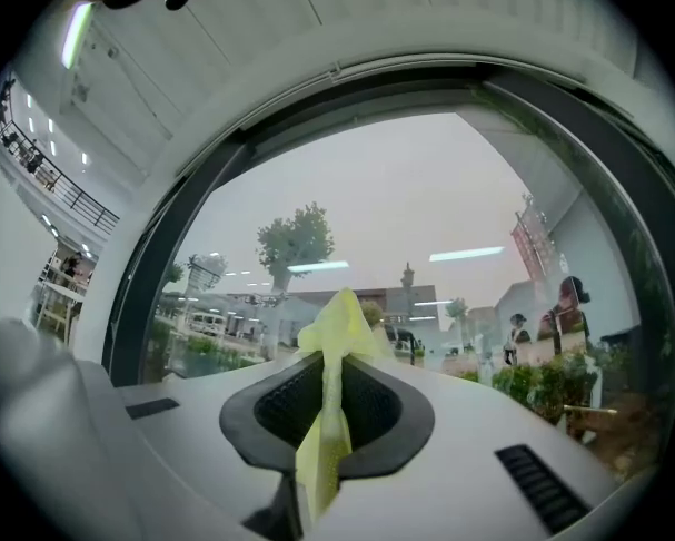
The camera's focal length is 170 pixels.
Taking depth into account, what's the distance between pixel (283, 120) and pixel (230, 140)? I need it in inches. 15.1 inches
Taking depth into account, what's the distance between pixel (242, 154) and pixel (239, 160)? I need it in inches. 2.7 inches
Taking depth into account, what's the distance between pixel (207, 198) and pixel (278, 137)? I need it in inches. 26.3 inches
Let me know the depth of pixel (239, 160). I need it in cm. 93.6 centimeters
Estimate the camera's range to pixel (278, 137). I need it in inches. 38.2 inches
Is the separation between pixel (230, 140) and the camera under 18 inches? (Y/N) N
